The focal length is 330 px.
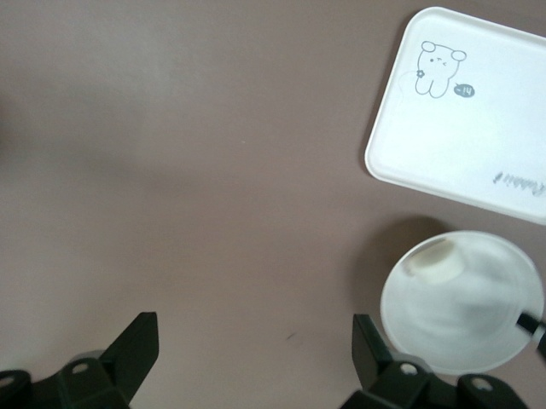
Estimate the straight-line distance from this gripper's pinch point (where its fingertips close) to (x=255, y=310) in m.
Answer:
0.369

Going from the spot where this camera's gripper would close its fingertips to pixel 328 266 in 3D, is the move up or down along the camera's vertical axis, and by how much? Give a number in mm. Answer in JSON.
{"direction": "down", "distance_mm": 25}

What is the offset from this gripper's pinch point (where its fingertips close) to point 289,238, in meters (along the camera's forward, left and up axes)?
(0.323, -0.031, 0.018)

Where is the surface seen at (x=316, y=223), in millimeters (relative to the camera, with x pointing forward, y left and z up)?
(481, -59, -23)

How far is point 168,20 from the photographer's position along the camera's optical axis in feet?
1.367

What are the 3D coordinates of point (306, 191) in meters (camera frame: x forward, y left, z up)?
(0.469, -0.044, 0.024)

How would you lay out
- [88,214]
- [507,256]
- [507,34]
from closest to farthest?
[507,34], [507,256], [88,214]

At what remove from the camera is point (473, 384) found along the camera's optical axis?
95 mm

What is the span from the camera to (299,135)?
451mm

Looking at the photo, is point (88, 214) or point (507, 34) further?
point (88, 214)

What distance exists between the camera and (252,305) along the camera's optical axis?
1.695ft

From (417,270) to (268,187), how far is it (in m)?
0.251

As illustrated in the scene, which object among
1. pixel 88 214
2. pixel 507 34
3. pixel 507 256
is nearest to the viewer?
pixel 507 34

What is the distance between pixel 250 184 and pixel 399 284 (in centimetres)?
26.1

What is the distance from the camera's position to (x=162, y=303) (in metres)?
0.519

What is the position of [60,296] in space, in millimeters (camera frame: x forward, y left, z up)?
(519, 341, -139)

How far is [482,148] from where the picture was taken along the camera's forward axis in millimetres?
448

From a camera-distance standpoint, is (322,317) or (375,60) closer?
(375,60)

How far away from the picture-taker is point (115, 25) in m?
0.419

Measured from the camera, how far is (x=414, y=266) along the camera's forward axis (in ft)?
1.579

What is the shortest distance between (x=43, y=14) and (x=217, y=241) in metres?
0.369

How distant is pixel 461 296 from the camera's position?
488mm

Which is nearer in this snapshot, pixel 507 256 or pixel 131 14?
pixel 131 14

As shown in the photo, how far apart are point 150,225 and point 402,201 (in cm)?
36.7

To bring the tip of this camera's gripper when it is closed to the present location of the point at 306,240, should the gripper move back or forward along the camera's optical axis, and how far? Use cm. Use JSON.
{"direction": "forward", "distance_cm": 32.4}

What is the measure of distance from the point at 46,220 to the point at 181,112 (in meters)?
0.263

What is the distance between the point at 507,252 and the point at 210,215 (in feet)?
1.356
